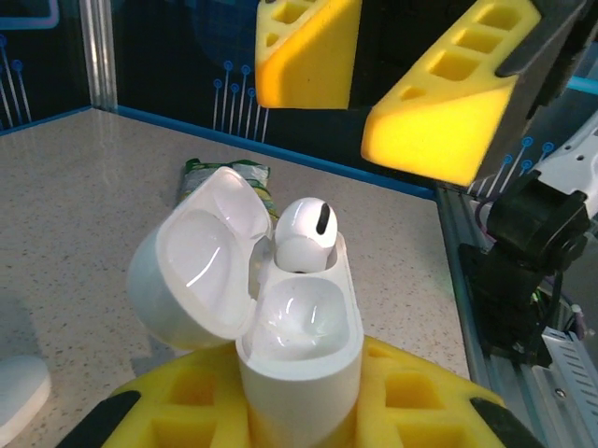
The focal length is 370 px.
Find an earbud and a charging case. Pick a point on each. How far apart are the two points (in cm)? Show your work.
Earbud: at (306, 231), depth ≈ 7.9 cm
Charging case: at (208, 287), depth ≈ 6.3 cm
Offset across the image ≈ 1.9 cm
Depth offset = 7.9 - 6.3 = 1.6 cm
Distance = √(offset across the image² + depth offset²) = √(1.9² + 1.6²) = 2.5 cm
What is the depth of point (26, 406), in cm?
22.9
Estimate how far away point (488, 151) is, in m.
0.104
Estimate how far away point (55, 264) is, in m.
0.361
